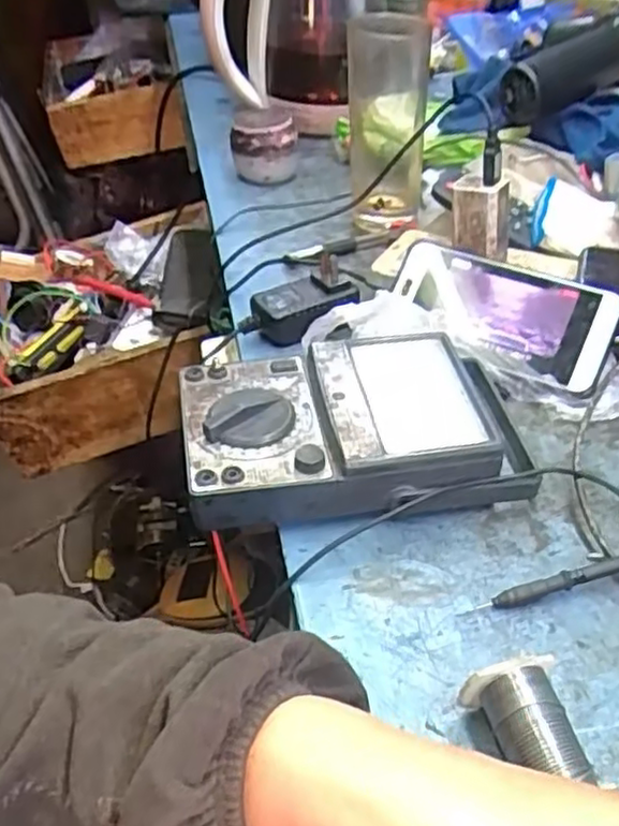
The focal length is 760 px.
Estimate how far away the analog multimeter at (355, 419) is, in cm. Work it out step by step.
Edge pixels: (183, 446), (505, 408)
Real span: about 18.6 cm
Span in pixels = sqrt((505 - 183)^2 + (446 - 408)^2) = 324 px
Depth = focal length * real span / span in pixels = 760 * 18.6 / 324 = 43.6 cm
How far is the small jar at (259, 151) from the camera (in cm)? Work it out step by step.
Edge pixels: (264, 109), (264, 186)
Real span: about 7.3 cm
Span in pixels = 186 - 109 = 77 px
Depth = focal length * real span / span in pixels = 760 * 7.3 / 77 = 72.1 cm
